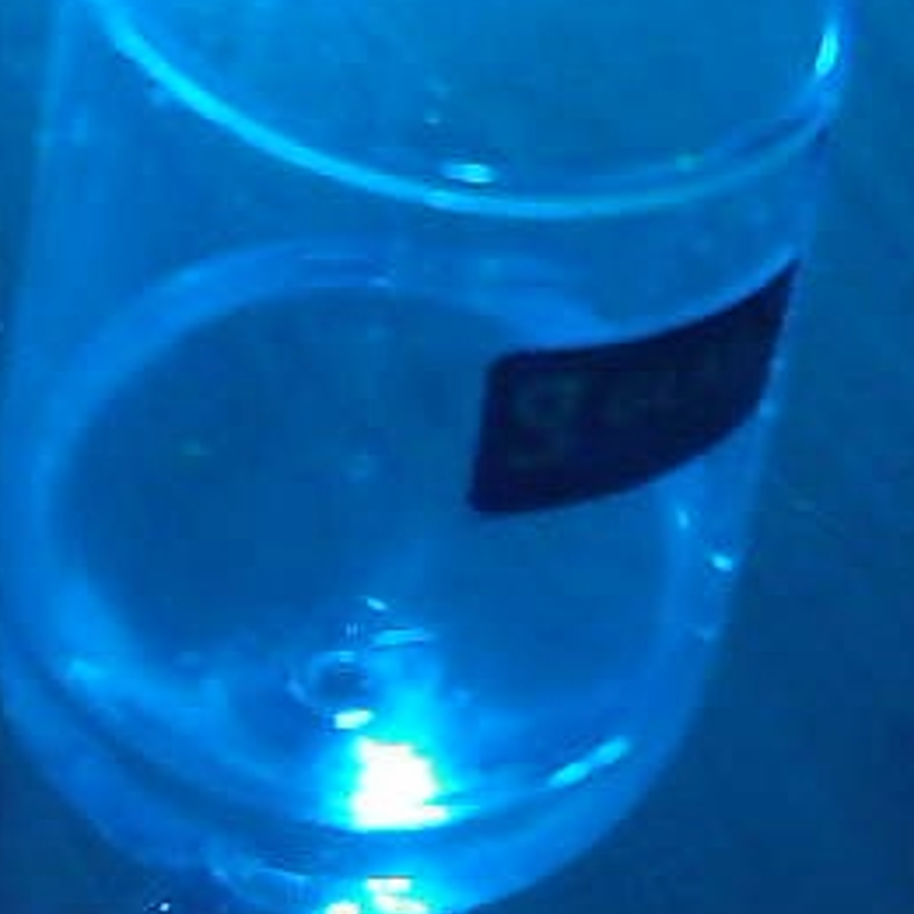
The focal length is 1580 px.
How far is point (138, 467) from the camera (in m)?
0.13
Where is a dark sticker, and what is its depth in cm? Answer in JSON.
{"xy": [586, 421], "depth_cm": 11.0}
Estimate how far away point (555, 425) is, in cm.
11.0
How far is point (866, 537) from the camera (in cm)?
36.7
